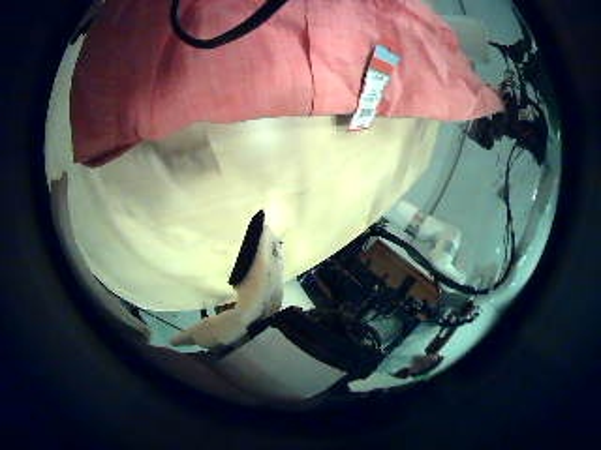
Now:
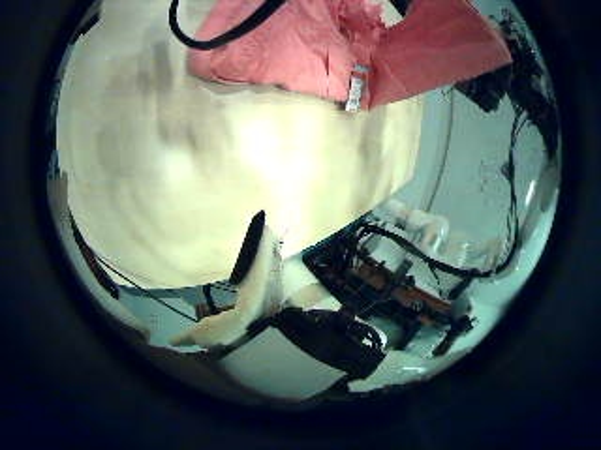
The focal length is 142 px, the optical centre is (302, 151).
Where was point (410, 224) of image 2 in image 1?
[422, 231]
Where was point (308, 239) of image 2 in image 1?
[303, 268]
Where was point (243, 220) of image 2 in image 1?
[220, 275]
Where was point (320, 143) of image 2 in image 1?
[304, 187]
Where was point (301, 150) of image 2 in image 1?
[274, 206]
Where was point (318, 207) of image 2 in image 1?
[311, 245]
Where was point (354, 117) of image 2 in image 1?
[361, 131]
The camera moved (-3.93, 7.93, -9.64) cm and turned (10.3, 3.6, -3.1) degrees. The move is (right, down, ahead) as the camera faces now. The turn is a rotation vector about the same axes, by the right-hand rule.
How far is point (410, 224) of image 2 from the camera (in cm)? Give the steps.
Same point in image 1: (422, 231)
Lens distortion: too large to triangulate
Depth by eye ≈ 39.0 cm
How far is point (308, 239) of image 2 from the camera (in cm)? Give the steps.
Same point in image 1: (303, 268)
Lens distortion: too large to triangulate
Depth by eye ≈ 28.6 cm
